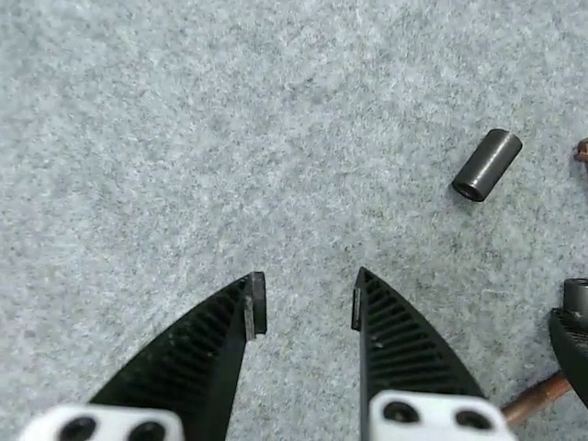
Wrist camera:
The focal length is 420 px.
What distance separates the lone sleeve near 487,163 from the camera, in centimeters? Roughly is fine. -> 19
